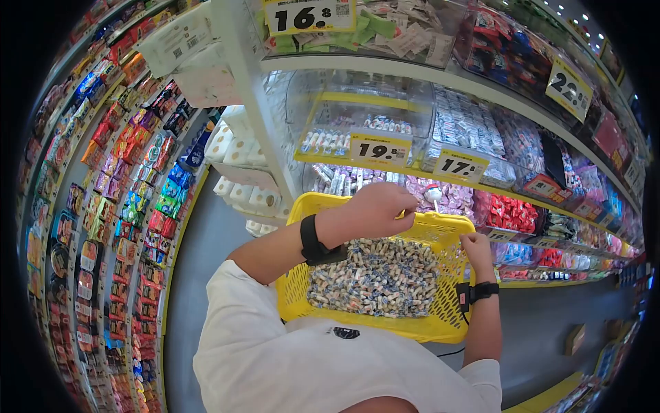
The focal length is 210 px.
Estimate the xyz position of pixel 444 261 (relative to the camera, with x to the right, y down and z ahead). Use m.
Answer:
(0.327, 0.144, 0.579)

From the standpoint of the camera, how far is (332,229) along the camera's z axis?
29.5 centimetres

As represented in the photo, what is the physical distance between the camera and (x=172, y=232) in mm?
1416

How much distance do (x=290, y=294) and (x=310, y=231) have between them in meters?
0.26

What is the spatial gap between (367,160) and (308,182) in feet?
0.86

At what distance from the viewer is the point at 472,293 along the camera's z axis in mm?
381

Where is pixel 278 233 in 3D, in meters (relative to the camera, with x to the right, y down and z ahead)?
(-0.091, 0.030, 0.312)

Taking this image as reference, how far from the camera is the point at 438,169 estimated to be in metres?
0.34

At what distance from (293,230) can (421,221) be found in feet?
1.07

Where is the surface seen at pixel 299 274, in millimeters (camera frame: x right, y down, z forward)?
(-104, 164, 553)

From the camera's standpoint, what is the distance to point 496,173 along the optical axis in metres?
0.35

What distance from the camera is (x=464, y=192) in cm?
53.3

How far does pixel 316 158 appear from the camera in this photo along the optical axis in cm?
41.1

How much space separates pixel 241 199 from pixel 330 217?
0.45 m

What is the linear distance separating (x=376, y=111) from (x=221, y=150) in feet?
2.22

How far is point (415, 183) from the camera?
1.786ft

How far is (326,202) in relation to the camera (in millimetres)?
532
